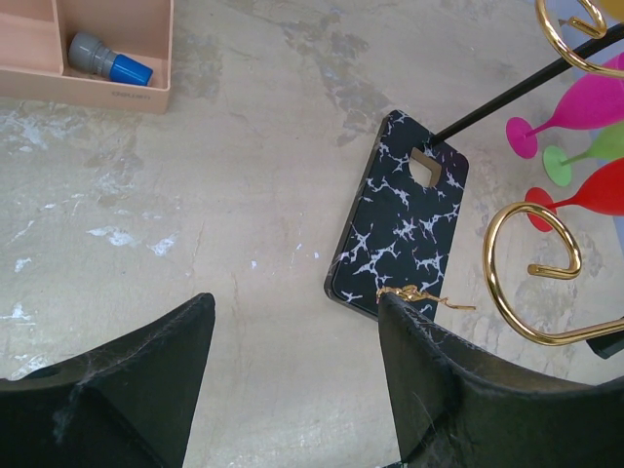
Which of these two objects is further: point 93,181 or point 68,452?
point 93,181

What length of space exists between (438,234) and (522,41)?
0.48 metres

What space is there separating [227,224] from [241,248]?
27 mm

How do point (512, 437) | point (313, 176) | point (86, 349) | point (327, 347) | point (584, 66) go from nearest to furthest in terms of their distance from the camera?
point (512, 437) → point (584, 66) → point (86, 349) → point (327, 347) → point (313, 176)

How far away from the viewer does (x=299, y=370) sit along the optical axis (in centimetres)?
38.0

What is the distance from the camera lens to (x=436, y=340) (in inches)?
3.77

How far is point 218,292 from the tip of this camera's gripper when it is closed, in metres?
0.23

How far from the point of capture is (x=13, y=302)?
29.2 cm

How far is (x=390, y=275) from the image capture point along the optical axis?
429mm

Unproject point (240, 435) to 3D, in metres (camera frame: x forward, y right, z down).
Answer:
(0.344, -0.070, 0.181)

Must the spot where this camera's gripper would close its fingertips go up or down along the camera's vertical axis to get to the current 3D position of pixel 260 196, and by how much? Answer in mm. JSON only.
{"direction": "up", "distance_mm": 68}

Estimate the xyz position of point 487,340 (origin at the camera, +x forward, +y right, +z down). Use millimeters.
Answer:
(498, 226, 137)

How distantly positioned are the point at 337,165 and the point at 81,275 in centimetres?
28.7

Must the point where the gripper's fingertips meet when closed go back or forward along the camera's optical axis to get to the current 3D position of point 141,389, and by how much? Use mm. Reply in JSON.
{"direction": "back", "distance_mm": 64}

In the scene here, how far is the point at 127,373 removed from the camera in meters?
0.08

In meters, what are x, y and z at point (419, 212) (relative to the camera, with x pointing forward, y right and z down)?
(0.468, 0.127, -0.031)

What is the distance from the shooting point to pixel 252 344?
1.199 ft

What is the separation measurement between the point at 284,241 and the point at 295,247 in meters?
0.01

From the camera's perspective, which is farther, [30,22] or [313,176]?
[313,176]

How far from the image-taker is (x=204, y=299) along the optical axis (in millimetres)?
136

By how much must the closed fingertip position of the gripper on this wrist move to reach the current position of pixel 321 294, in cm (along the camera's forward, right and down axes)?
(26.0, 1.3, 3.7)

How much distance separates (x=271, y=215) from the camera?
1.321 feet

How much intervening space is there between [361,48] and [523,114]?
0.33 m

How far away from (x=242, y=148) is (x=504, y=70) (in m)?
0.51

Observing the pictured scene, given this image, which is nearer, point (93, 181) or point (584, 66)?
point (584, 66)

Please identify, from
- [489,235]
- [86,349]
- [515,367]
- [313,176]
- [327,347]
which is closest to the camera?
[515,367]

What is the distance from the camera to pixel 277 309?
384 mm
